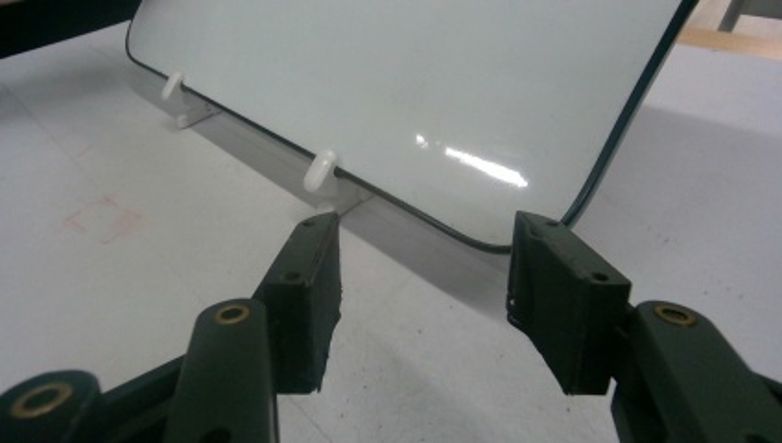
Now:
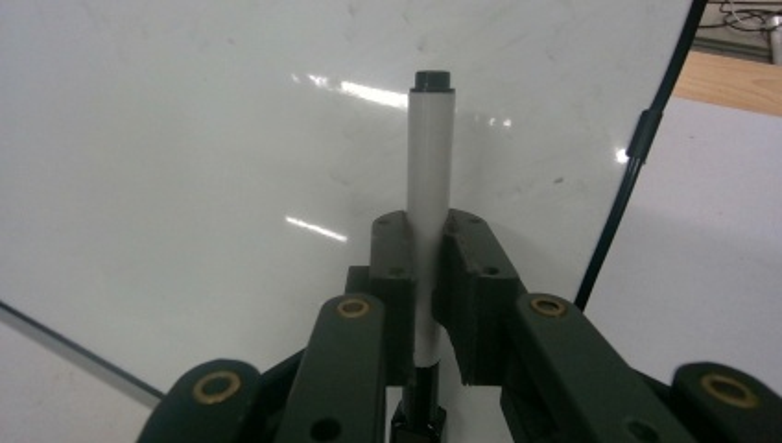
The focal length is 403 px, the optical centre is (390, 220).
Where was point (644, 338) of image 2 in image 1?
[745, 219]
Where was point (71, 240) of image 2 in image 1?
[275, 50]
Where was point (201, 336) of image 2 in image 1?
[351, 104]
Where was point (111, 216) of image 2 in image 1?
[308, 29]
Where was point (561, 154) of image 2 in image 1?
out of view
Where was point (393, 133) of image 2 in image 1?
out of view
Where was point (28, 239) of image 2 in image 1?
[247, 54]
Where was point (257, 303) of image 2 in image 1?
[399, 73]
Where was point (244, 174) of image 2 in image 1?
out of view
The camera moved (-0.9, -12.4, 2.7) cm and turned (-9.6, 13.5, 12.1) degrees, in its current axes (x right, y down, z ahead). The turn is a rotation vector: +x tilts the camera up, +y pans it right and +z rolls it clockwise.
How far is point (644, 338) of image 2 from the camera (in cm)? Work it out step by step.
In image 1: (745, 219)
Lens distortion: small
Corrected for the turn = (745, 219) rotated by (9.6, -13.5, -12.1) degrees = (597, 100)
Disparity in y = 100 - 338 = -238 px
Pixels from centre = 100 - 220 = -120 px
Depth = (focal length × move down - pixels from centre × move ahead) / disparity = (403 × (-12.4) - (-120) × 2.7) / (-238) = (-4997.2 - (-324)) / (-238) = -4673.2 / (-238) = 19.6 cm
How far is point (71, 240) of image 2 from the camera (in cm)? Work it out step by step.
In image 1: (275, 50)
Lens distortion: small
Corrected for the turn = (275, 50) rotated by (9.6, -13.5, -12.1) degrees = (95, -17)
Disparity in y = -17 - 240 = -257 px
Pixels from centre = -17 - 220 = -237 px
Depth = (focal length × move down - pixels from centre × move ahead) / disparity = (403 × (-12.4) - (-237) × 2.7) / (-257) = (-4997.2 - (-639.9)) / (-257) = -4357.3 / (-257) = 17.0 cm
